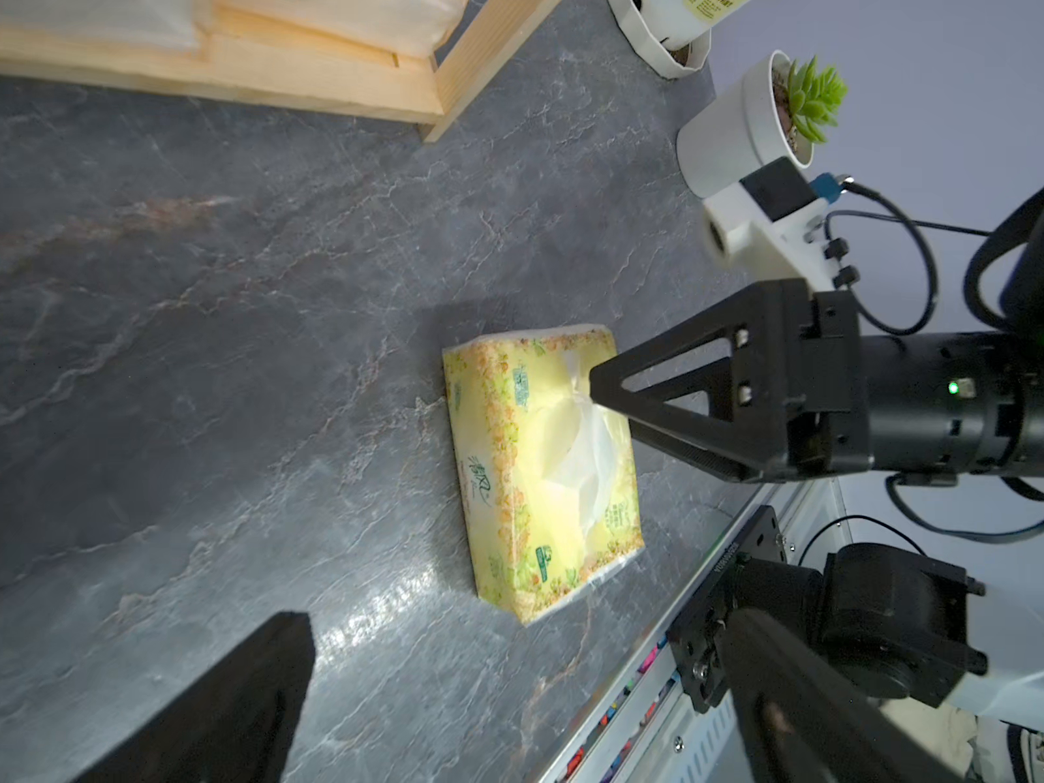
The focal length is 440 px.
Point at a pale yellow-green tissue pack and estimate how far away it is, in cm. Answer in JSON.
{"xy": [545, 458], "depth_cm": 20.9}
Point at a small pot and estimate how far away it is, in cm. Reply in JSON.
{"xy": [733, 139], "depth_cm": 36.6}
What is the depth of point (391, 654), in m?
0.200
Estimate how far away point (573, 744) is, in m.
0.263
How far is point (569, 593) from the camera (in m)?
0.219
